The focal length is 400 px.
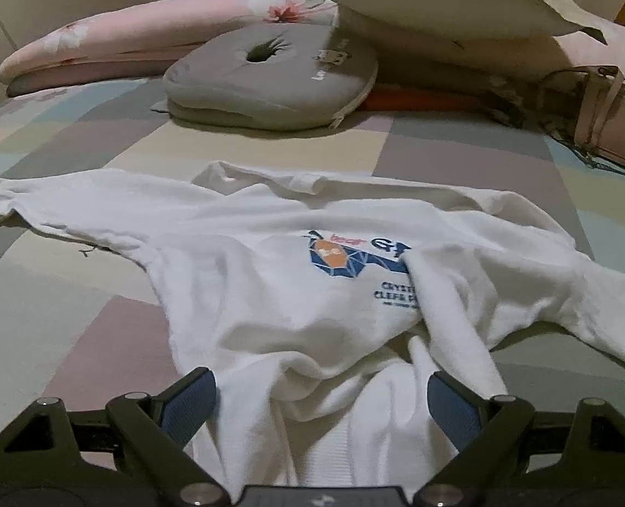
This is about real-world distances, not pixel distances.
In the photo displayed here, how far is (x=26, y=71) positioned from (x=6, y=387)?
1.186 m

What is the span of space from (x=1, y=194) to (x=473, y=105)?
0.741 metres

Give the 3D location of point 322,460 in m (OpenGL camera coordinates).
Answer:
(0.005, -0.111, -0.200)

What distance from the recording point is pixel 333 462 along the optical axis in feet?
0.651

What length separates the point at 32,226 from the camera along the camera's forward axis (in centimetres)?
38.4

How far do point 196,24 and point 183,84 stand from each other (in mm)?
303

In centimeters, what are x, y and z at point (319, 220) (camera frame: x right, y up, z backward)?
(0.7, 3.0, -37.4)

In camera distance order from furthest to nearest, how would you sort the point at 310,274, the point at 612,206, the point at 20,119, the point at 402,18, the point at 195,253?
the point at 20,119 > the point at 402,18 > the point at 612,206 > the point at 195,253 > the point at 310,274

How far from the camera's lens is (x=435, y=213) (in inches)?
14.84

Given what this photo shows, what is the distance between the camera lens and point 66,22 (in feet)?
5.451

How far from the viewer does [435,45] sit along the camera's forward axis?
63.0 centimetres

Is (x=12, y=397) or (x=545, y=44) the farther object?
(x=545, y=44)

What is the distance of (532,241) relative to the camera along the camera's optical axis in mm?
298

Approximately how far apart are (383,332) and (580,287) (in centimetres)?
16.5

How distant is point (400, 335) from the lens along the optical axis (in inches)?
9.09

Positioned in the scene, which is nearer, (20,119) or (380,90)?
(380,90)

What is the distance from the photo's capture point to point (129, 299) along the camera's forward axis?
12.04 inches

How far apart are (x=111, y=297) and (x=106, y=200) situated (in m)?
0.164

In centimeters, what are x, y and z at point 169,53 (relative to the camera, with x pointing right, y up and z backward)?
(-32.5, 46.1, -81.2)

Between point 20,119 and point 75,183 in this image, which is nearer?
point 75,183

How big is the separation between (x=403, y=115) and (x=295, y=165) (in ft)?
0.770

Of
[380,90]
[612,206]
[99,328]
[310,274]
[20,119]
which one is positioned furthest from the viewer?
[20,119]

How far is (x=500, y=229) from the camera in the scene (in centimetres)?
32.6
